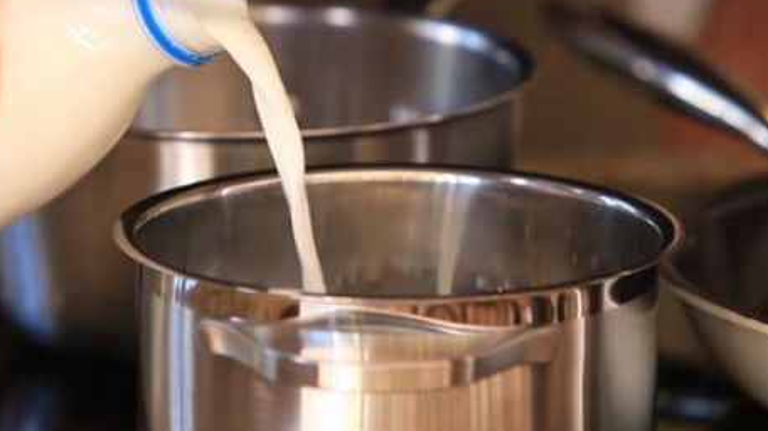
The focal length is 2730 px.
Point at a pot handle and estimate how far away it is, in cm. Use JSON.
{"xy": [374, 349], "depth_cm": 87.6}
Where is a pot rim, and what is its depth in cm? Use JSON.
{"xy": [381, 169], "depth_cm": 103.3}
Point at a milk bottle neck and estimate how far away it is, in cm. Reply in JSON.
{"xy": [174, 0], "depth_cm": 92.0}
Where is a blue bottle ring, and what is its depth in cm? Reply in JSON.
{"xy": [152, 19], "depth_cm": 92.4}
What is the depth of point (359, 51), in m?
1.278
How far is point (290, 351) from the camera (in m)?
0.883
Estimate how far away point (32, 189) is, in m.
0.960
